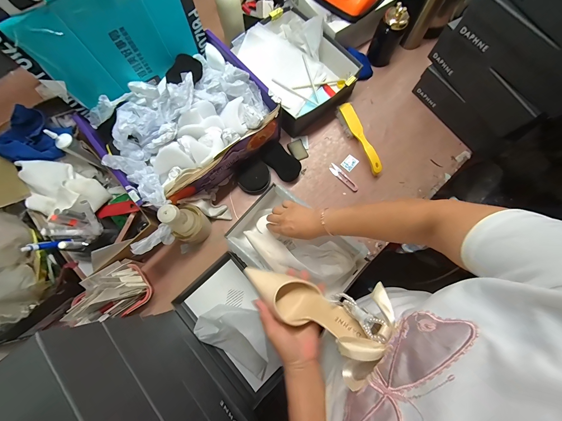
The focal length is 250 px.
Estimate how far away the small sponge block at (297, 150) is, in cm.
72.2
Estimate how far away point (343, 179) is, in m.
0.705
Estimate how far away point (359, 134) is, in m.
0.693
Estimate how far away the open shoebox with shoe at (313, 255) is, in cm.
59.9
